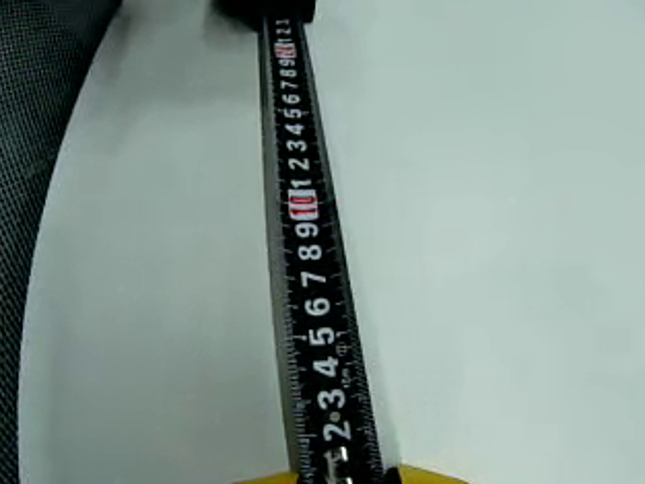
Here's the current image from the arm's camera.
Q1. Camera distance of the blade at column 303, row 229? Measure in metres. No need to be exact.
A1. Approximately 0.15 metres.

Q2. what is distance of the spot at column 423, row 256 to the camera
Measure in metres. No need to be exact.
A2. Approximately 0.16 metres.

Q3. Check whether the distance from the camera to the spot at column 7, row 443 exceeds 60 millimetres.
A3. Yes.

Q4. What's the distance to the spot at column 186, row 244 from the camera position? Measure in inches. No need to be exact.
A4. Approximately 7 inches.

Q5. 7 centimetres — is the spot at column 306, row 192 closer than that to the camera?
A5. No.

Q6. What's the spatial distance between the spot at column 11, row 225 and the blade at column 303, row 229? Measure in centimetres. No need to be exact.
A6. Approximately 17 centimetres.

